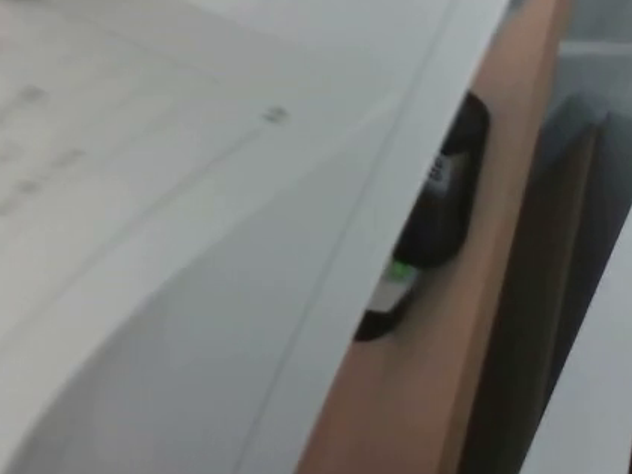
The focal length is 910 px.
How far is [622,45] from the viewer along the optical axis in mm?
211

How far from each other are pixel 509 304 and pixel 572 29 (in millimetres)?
69

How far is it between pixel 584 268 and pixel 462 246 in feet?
0.09

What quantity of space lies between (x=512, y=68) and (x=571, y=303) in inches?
2.36

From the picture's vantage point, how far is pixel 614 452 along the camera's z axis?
7.11 inches

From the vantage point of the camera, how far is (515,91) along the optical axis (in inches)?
8.44

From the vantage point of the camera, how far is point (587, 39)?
0.702 feet

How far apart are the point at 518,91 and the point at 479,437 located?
0.08 meters

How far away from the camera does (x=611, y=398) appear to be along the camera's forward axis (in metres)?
0.18

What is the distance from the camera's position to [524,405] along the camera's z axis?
0.19m

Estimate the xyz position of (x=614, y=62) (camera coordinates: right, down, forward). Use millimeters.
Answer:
(69, -40, 210)

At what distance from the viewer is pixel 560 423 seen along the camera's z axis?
185mm

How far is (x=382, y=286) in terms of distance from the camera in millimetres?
205

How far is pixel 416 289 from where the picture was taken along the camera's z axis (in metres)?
0.20

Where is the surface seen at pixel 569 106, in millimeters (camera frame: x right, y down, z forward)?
(58, -30, 209)

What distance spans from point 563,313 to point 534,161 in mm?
37

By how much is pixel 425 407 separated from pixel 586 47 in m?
0.09

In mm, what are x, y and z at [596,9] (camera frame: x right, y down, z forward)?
(66, -54, 216)
